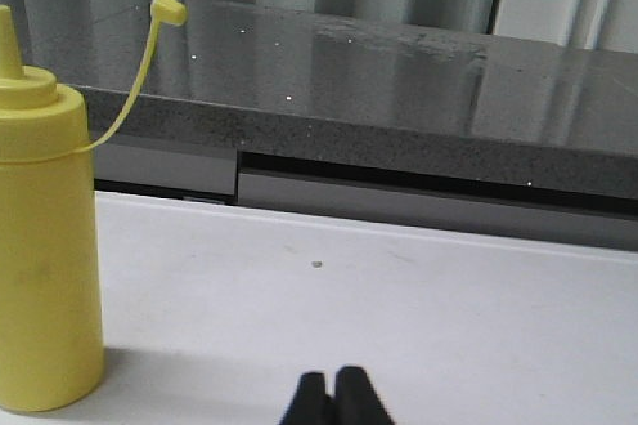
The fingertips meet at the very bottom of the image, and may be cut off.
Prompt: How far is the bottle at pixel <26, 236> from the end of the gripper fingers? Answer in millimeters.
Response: 227 mm

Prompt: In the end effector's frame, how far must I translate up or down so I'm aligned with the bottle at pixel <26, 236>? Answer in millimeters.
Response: down by 27 mm

